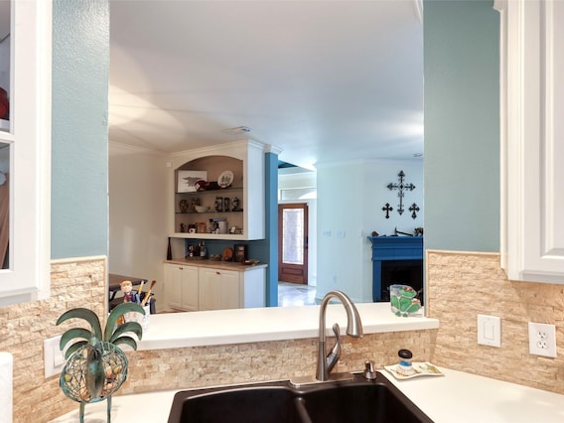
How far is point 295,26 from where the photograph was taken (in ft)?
5.57

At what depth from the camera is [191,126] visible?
3.56 metres

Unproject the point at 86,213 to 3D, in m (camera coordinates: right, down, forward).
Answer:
(-0.65, 0.01, 1.03)

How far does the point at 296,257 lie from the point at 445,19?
6.85 m

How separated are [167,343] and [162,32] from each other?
1645 mm

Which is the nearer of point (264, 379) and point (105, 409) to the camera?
point (105, 409)

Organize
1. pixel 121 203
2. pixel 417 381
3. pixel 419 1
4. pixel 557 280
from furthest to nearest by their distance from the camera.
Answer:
pixel 121 203 > pixel 419 1 > pixel 417 381 > pixel 557 280

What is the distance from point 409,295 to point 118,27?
204 cm

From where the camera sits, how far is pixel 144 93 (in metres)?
2.56

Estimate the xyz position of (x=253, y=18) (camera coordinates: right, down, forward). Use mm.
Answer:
(-149, -1020, 1629)

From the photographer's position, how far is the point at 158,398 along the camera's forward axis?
1.04 m

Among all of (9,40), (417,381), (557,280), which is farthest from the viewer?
(417,381)

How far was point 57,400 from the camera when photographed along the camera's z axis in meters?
0.94

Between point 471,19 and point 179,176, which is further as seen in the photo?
point 179,176

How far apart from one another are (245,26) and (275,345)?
5.34ft

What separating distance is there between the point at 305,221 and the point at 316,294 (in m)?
2.10

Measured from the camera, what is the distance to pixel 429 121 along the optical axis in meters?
1.32

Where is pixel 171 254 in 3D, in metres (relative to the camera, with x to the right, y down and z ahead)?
(-1.81, 0.71, 5.06)

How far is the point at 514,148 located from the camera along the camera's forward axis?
0.93 metres

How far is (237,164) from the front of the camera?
476 cm

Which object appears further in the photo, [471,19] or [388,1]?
[388,1]

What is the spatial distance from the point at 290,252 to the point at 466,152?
6828mm

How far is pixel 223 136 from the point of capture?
4.01 metres
